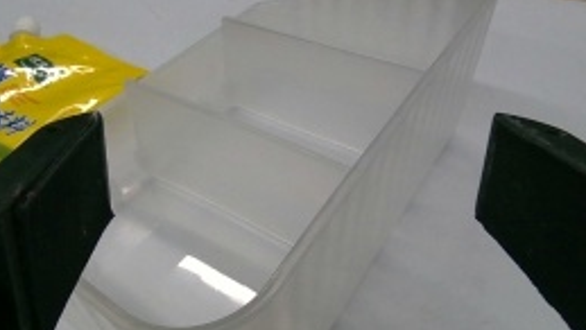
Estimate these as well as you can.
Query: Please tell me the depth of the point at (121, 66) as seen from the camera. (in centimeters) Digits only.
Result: 33.0
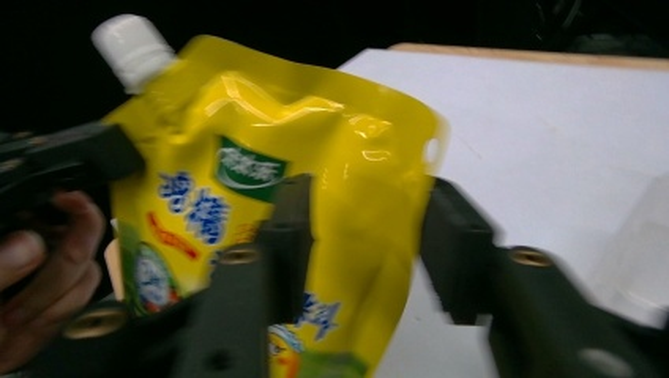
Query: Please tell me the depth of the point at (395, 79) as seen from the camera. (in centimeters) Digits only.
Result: 49.9
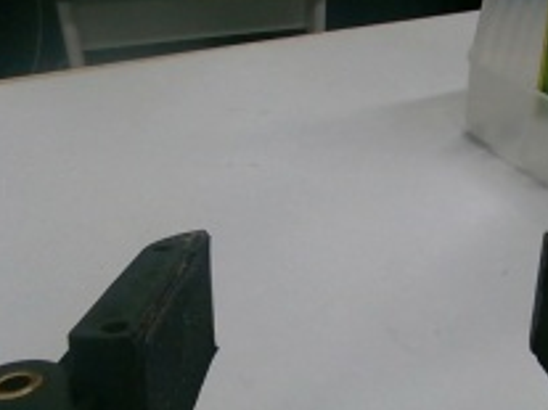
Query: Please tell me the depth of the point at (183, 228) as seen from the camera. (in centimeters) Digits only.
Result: 29.1
